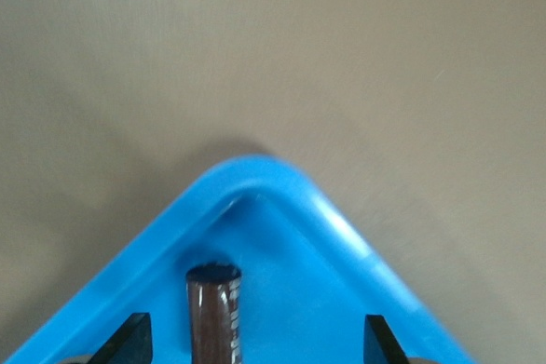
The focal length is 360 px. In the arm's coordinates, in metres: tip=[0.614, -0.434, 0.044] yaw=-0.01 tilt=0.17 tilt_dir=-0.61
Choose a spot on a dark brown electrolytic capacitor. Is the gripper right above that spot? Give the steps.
Dark brown electrolytic capacitor: at (213, 324)
Where the gripper would land: (251, 289)
Offset right in the picture ~ -0.022 m
Offset up in the picture ~ -0.008 m
Picture right, in the arm's axes = (cos(yaw), sin(yaw)) = (cos(-0.01), sin(-0.01)) = (1.000, -0.010)
Picture up, in the arm's axes = (-sin(yaw), cos(yaw)) = (0.010, 1.000)
Move = offset right * picture right + offset up * picture up = -0.022 * (1.000, -0.010) + (-0.008) * (0.010, 1.000) = (-0.022, -0.008) m
Goal = tip + move = (0.614, -0.434) + (-0.022, -0.008) = (0.592, -0.442) m
Distance to move = sqrt((-0.022)**2 + (-0.008)**2) = 0.023 m
Lined up (within 0.02 m)? 0.023 >= 0.02, so no
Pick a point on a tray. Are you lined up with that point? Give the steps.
Tray: at (119, 291)
Where the gripper would land: (251, 289)
Offset right in the picture ~ -0.063 m
Offset up in the picture ~ 0.017 m
Picture right, in the arm's axes = (cos(yaw), sin(yaw)) = (cos(-0.01), sin(-0.01)) = (1.000, -0.010)
Picture up, in the arm's axes = (-sin(yaw), cos(yaw)) = (0.010, 1.000)
Move = offset right * picture right + offset up * picture up = -0.063 * (1.000, -0.010) + 0.017 * (0.010, 1.000) = (-0.063, 0.018) m
Goal = tip + move = (0.614, -0.434) + (-0.063, 0.018) = (0.551, -0.416) m
Distance to move = sqrt((-0.063)**2 + 0.018**2) = 0.066 m
Lined up (within 0.02 m)? 0.066 >= 0.02, so no
